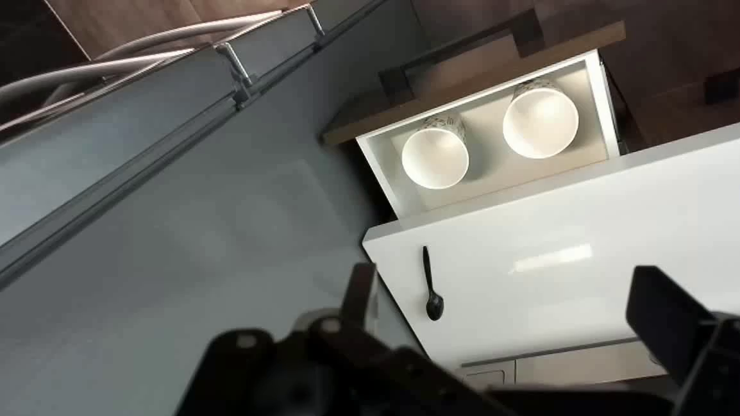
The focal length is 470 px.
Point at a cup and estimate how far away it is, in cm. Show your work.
Pixel: (540, 125)
Edge pixels: (510, 147), (564, 93)
Size in the image = sqrt((564 - 510)**2 + (147 - 93)**2) = 76 px
Actual size ~ 8.8 cm
Depth = focal length * actual size / size in the image = 470 * 8.8 / 76 = 54.4 cm
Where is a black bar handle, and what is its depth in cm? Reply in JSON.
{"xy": [522, 24], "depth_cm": 58.0}
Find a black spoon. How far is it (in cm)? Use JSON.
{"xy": [434, 306], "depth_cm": 70.8}
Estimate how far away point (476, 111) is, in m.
0.690
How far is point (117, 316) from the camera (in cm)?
34.0
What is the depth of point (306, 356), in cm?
11.2
